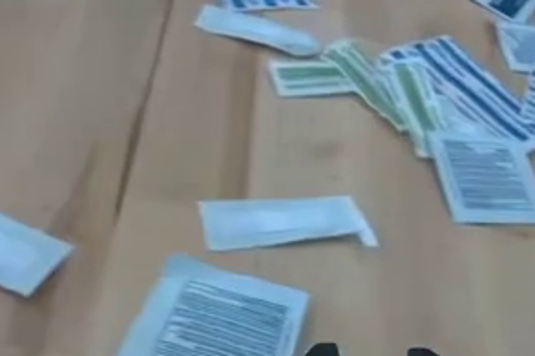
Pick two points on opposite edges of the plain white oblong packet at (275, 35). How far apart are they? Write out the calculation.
Physical size ~ 6.2 cm
Edges: (199, 15), (323, 48)
Size in the image = sqrt((323 - 199)**2 + (48 - 15)**2) = 128 px
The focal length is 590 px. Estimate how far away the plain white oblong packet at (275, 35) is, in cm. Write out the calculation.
Distance from the camera = focal length * physical size / size in the image = 590 * 6.2 / 128 = 28.6 cm
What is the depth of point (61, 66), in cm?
24.0
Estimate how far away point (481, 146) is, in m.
0.270
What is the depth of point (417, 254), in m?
0.228
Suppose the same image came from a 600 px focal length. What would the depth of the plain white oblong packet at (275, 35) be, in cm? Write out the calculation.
Distance from the camera = focal length * physical size / size in the image = 600 * 6.2 / 128 = 29.1 cm
